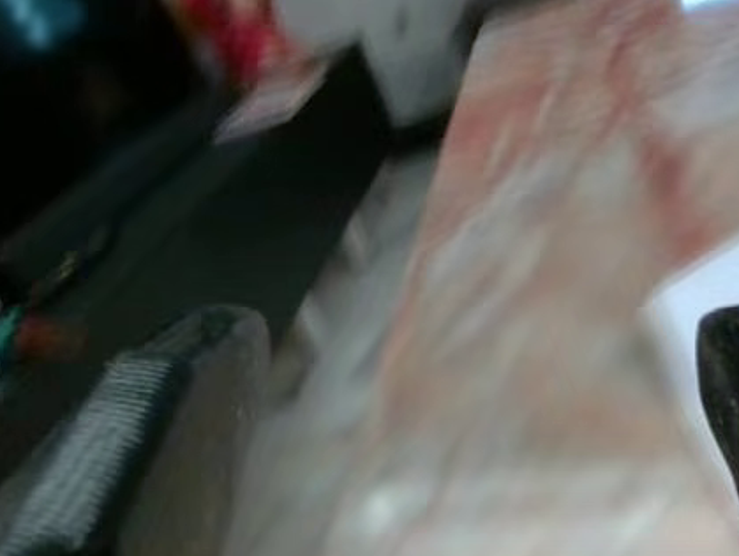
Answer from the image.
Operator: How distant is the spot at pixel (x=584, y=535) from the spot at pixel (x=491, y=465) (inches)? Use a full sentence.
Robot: The straight-line distance between the spot at pixel (x=491, y=465) and the spot at pixel (x=584, y=535) is 2.0 in.
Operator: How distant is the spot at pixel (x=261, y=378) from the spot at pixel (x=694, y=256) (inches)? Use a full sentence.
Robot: The straight-line distance between the spot at pixel (x=694, y=256) and the spot at pixel (x=261, y=378) is 10.9 in.
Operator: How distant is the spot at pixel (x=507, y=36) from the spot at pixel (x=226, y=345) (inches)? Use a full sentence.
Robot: The straight-line distance between the spot at pixel (x=226, y=345) and the spot at pixel (x=507, y=36) is 29.9 in.
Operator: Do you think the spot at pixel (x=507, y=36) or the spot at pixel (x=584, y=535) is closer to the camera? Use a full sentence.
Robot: Looking at the spot at pixel (x=507, y=36) and the spot at pixel (x=584, y=535), the camera sits closer to the spot at pixel (x=584, y=535).
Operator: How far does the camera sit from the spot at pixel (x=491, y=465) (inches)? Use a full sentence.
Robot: The picture puts the spot at pixel (x=491, y=465) at a depth of 10.7 in.
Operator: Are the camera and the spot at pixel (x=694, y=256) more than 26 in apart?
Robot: Nope
